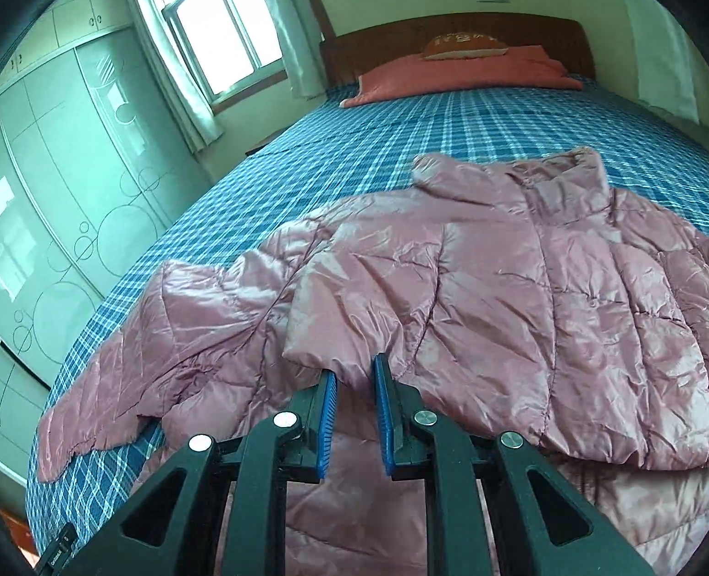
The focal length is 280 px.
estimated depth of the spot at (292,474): 62 millimeters.
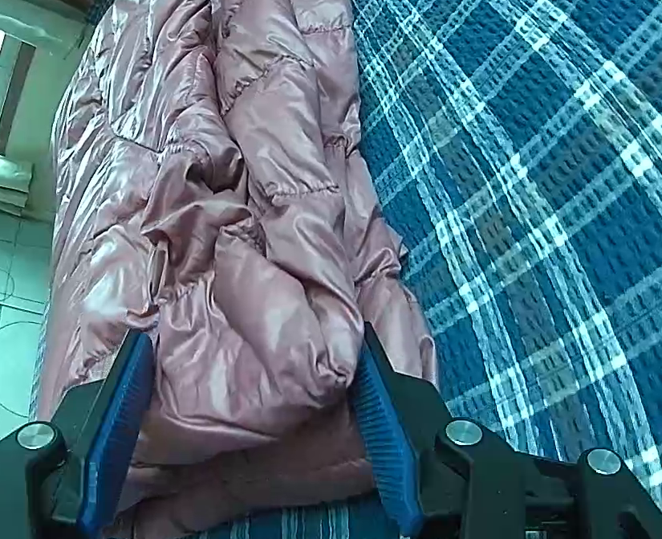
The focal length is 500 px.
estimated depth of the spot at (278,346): 111 millimeters.
